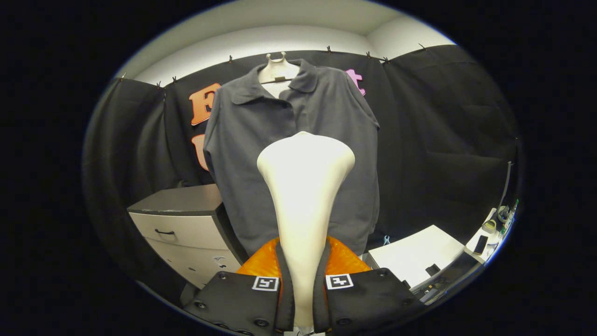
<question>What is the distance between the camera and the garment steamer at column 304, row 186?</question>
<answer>~12.5 centimetres</answer>
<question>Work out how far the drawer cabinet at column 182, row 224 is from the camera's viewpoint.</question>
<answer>~35.6 centimetres</answer>
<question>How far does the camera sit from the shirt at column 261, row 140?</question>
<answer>~35.2 centimetres</answer>
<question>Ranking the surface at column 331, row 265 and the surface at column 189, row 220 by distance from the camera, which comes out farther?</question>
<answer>The surface at column 189, row 220</answer>
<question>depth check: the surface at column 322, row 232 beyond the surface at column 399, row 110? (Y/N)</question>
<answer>N</answer>
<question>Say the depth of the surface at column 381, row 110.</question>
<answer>~101.1 centimetres</answer>
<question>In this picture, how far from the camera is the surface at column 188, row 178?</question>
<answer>~105.4 centimetres</answer>
